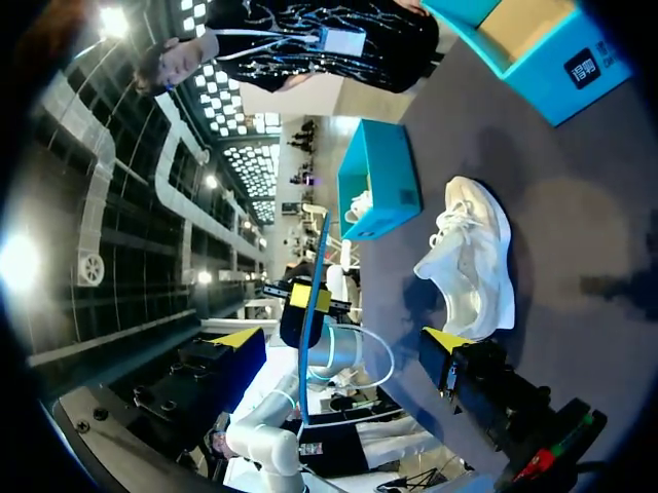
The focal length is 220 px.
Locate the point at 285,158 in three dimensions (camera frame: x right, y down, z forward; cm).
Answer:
(-202.0, -325.3, 681.0)

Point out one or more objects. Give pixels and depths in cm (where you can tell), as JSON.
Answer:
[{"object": "insole", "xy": [314, 309]}, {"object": "shoe", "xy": [468, 258], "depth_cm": 26.7}]

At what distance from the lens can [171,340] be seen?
14.092 feet

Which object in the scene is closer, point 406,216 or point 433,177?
point 433,177

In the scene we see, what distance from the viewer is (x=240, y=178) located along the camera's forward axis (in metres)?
7.013

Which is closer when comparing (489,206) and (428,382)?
(489,206)

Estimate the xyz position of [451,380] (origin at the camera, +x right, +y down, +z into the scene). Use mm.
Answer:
(43, 52, 68)

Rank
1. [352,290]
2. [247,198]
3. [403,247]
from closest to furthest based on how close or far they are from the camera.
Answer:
[403,247]
[352,290]
[247,198]

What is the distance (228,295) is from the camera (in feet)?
23.030

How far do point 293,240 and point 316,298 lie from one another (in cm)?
719.8

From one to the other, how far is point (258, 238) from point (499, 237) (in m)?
8.043

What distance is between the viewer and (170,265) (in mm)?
4688

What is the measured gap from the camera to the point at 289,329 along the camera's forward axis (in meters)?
0.302

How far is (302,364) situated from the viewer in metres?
0.204

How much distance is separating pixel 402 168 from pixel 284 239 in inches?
275.92

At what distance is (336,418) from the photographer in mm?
2355

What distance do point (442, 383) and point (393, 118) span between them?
9.042 feet

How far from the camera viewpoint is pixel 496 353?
0.209 feet
